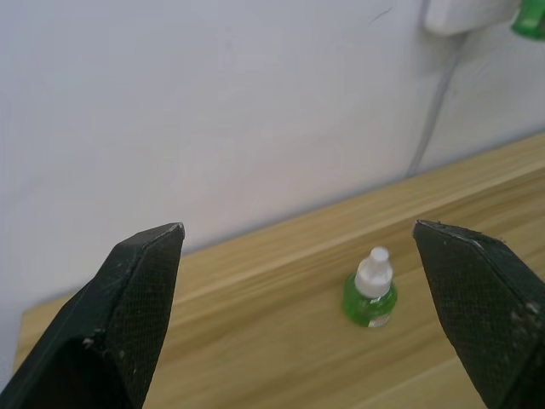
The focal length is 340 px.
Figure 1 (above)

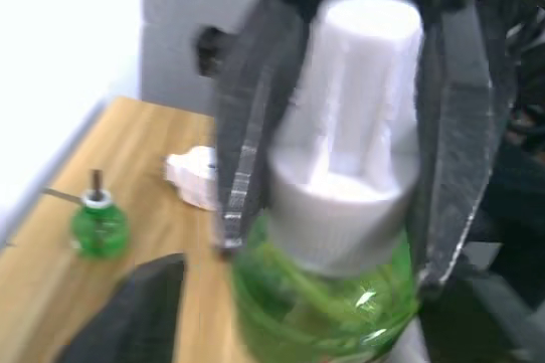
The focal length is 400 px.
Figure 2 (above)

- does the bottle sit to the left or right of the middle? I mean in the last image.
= left
